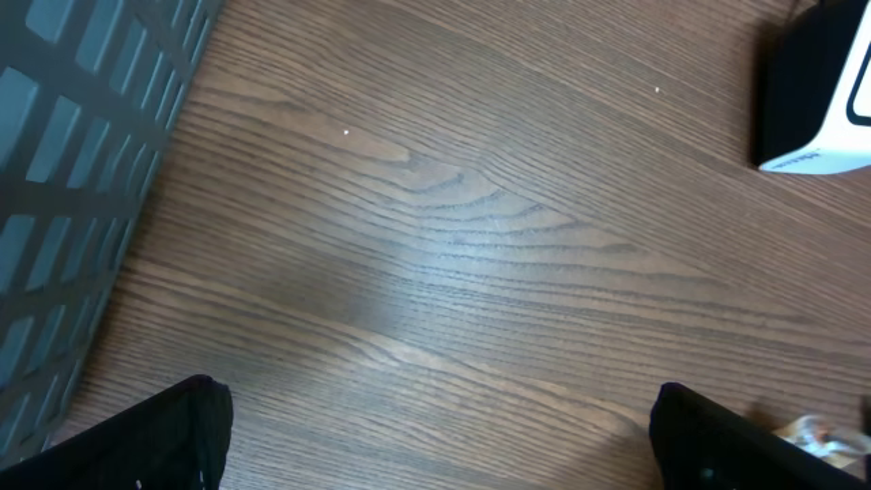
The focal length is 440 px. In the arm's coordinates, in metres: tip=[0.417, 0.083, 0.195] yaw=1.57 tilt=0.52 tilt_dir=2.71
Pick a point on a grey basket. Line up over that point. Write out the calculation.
Grey basket: at (101, 56)
Spot straight below the gripper: (362, 299)
Offset right in the picture ≈ -0.092 m
Offset up in the picture ≈ 0.092 m
Picture right, in the arm's axes = (cos(yaw), sin(yaw)) = (cos(1.57), sin(1.57)) = (0.001, 1.000)
Picture up, in the arm's axes = (-sin(yaw), cos(yaw)) = (-1.000, 0.001)
Move = offset right × picture right + offset up × picture up = -0.092 × (0.001, 1.000) + 0.092 × (-1.000, 0.001) = (-0.092, -0.092) m
New position = tip + move = (0.417, 0.083) + (-0.092, -0.092) = (0.325, -0.009) m
Distance to move = √((-0.092)² + (-0.092)²) = 0.130 m
Lined up to begin with (within 0.02 m)? 0.130 ≥ 0.02, so no
